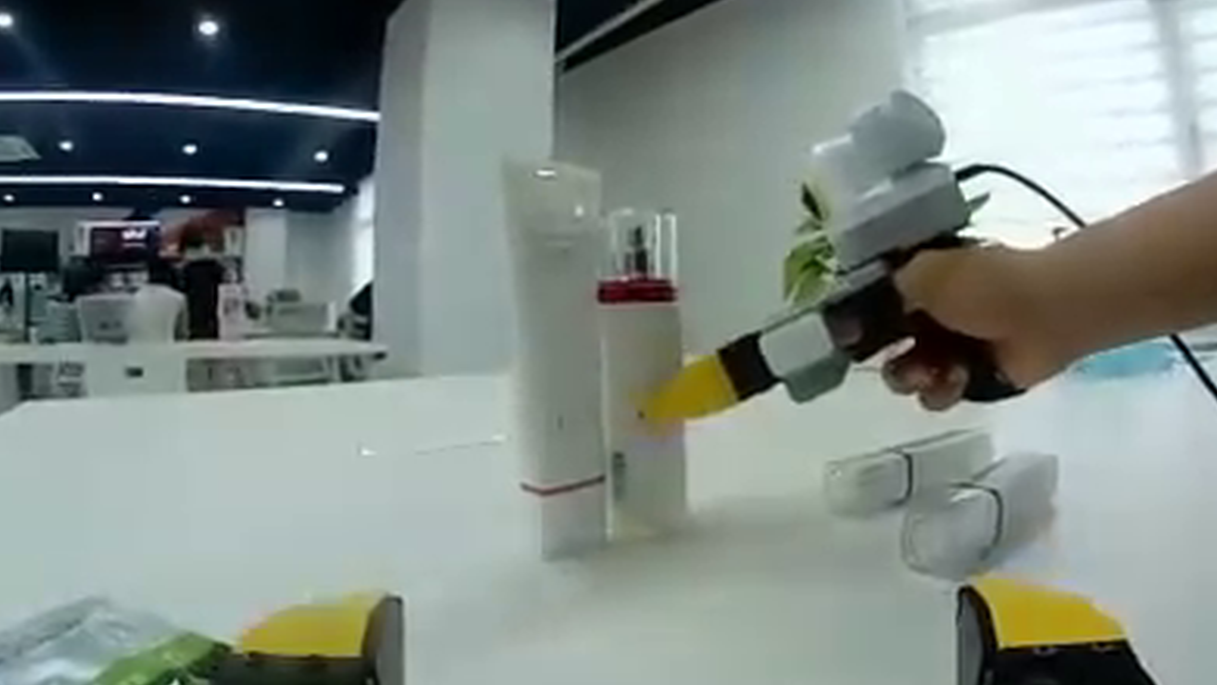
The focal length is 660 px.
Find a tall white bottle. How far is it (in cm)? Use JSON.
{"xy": [549, 200], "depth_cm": 29.5}
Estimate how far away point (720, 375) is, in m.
0.297
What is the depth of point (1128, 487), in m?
0.307
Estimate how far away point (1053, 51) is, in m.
2.150
